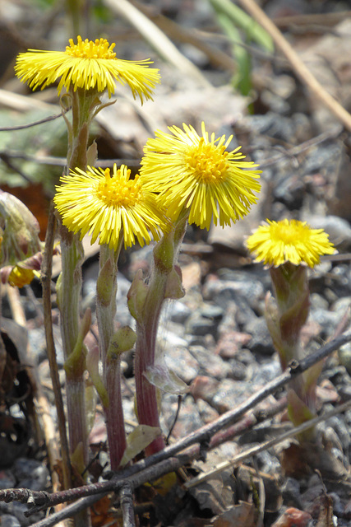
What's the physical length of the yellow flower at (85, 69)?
Measured along its longest side, the yellow flower at (85, 69) is about 30mm.

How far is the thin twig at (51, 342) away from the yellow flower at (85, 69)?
Taking depth into account, the thin twig at (51, 342) and the yellow flower at (85, 69) are 65mm apart.

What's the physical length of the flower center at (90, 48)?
Measured along its longest side, the flower center at (90, 48) is about 11mm.

